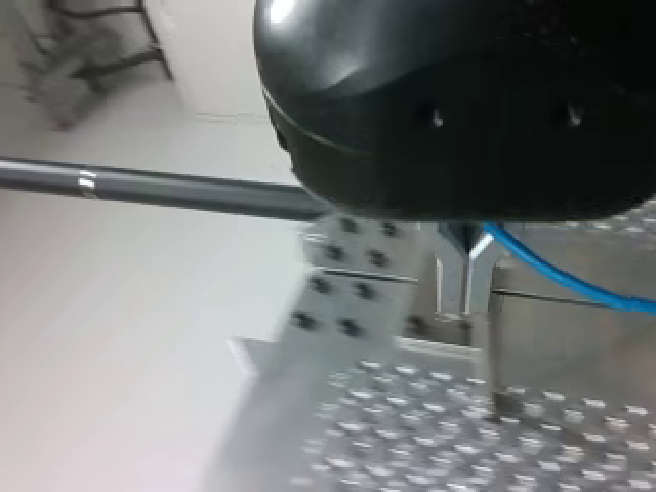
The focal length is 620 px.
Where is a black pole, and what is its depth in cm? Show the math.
Location: (85, 181)
Edge pixels: (149, 204), (153, 172)
Span in pixels = sqrt((153 - 149)^2 + (204 - 172)^2) = 32 px
Physical span ≈ 2.9 cm
Depth = focal length * physical span / span in pixels = 620 * 2.9 / 32 = 56.2 cm
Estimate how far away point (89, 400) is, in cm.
120.6
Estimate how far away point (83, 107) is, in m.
2.011
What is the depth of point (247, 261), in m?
1.432
